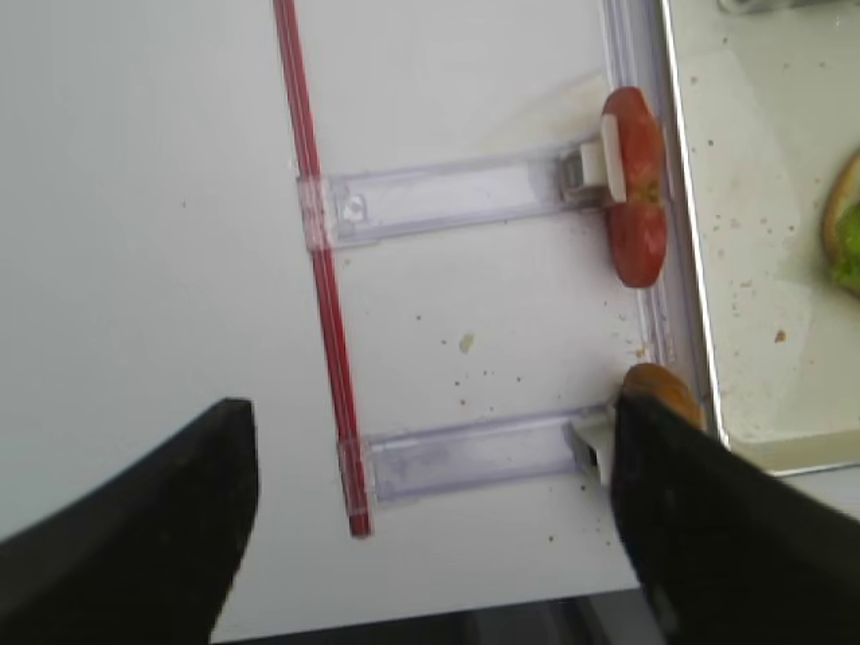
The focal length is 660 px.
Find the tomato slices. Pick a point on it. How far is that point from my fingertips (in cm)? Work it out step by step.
Where the fingertips would meet: pixel (436, 443), depth ~ 12.1 cm
Tomato slices: pixel (634, 188), depth ~ 29.2 cm
Ahead = object depth - fingertip depth = 29.2 - 12.1 = 17.1 cm
Right of the fingertips ~ 8.9 cm
Down from the fingertips ~ -7.3 cm
Straight-line distance = sqrt(ahead**2 + right**2 + down**2) = sqrt(17.1**2 + 8.9**2 + (-7.3)**2) = 20.6 cm
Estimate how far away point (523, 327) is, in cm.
34.6
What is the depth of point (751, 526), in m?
0.075
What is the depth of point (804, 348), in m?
0.343
